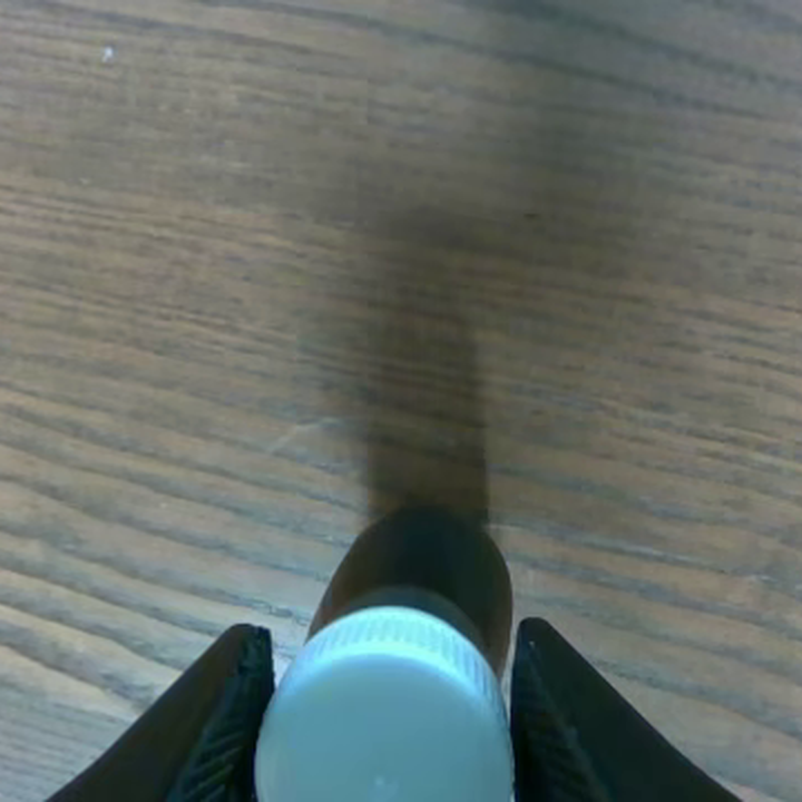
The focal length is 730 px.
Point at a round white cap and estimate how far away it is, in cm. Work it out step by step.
Pixel: (384, 731)
Edge pixels: (270, 703), (502, 703)
Apparent span = 502 - 270 = 232 px
Physical span ≈ 2.3 cm
Depth = focal length * physical span / apparent span = 730 * 2.3 / 232 = 7.2 cm
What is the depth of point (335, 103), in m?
0.205
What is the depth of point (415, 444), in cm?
19.5
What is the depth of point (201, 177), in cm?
20.7
